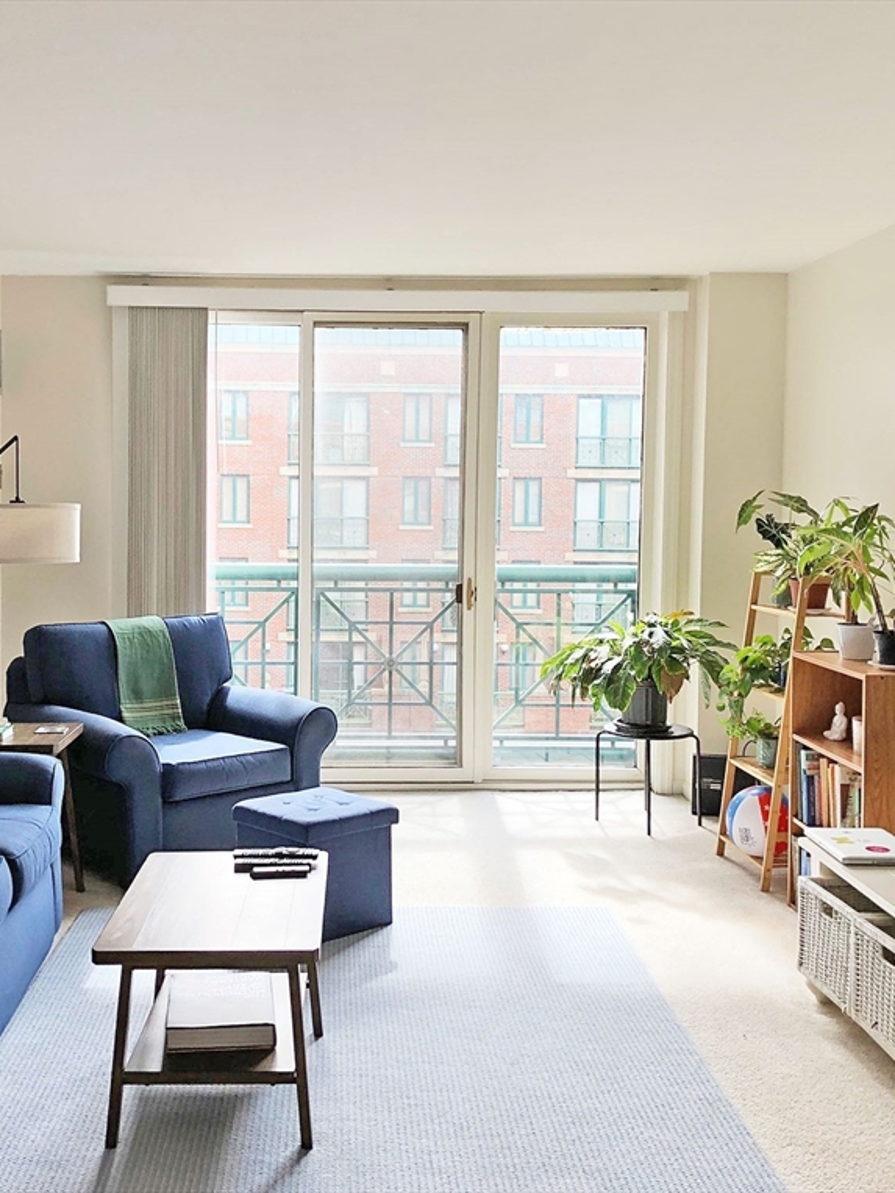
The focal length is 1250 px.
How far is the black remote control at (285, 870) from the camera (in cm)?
322.1
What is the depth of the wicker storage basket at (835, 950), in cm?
337.7
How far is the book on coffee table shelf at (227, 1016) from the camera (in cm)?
293.0
